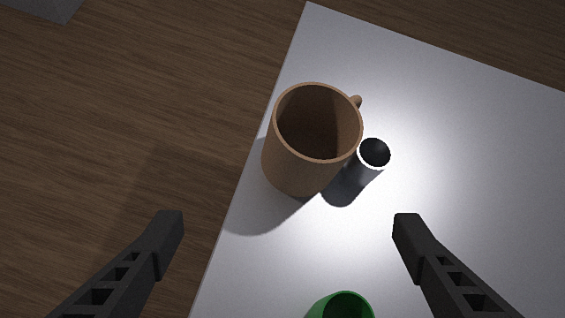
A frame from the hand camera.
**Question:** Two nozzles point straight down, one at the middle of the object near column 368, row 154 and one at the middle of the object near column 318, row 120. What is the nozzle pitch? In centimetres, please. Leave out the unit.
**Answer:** 7

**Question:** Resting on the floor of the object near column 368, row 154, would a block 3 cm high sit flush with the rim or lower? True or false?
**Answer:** true

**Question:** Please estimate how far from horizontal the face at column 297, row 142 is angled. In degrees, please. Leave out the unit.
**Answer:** 0

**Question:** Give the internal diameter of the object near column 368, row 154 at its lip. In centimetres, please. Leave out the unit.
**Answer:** 3

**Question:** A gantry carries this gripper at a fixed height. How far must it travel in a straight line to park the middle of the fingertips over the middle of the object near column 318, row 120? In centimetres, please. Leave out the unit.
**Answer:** 15

